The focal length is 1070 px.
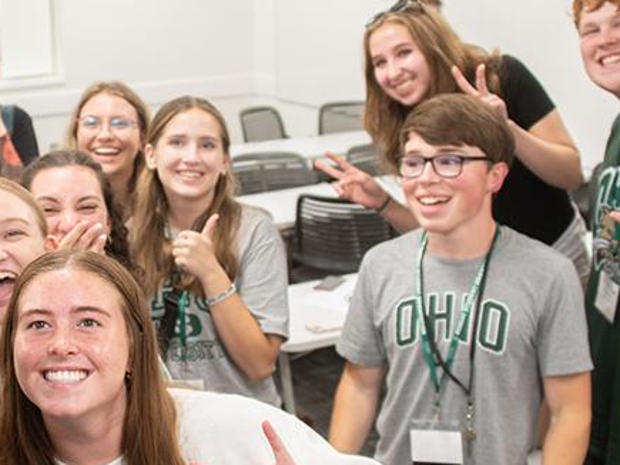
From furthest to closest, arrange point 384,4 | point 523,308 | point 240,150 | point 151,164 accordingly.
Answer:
point 384,4 > point 240,150 > point 151,164 > point 523,308

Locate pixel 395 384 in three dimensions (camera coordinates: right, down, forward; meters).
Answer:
(0.19, 0.34, 2.39)

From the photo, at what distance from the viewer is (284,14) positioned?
904 cm

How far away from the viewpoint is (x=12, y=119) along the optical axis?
13.4ft

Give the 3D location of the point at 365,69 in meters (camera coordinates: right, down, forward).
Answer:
(0.16, -0.48, 3.19)

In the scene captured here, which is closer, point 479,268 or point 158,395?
point 158,395

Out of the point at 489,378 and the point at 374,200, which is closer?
the point at 489,378

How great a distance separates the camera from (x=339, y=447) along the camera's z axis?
240 centimetres

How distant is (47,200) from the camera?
8.17 feet

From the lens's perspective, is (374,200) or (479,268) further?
(374,200)

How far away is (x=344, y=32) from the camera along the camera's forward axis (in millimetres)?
8316

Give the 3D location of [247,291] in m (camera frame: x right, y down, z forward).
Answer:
(-0.16, 0.15, 2.66)

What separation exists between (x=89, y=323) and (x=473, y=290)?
99 centimetres

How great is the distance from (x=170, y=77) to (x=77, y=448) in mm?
7816

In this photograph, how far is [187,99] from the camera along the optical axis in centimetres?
289

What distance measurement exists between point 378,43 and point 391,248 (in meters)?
0.81

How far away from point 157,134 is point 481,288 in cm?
97

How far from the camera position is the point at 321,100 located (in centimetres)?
871

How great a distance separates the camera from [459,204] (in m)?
2.30

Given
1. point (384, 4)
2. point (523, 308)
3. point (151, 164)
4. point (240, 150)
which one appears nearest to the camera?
point (523, 308)

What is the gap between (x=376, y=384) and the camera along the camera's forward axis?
247 cm

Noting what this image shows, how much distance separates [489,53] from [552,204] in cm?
50

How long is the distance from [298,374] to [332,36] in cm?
382
